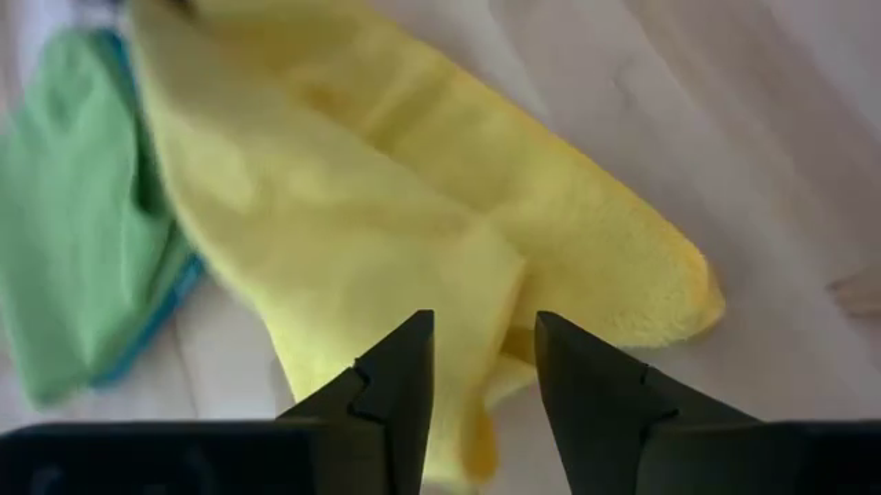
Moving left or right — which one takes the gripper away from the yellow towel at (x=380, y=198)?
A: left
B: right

B

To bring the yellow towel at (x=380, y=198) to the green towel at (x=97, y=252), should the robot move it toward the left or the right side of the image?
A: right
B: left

B

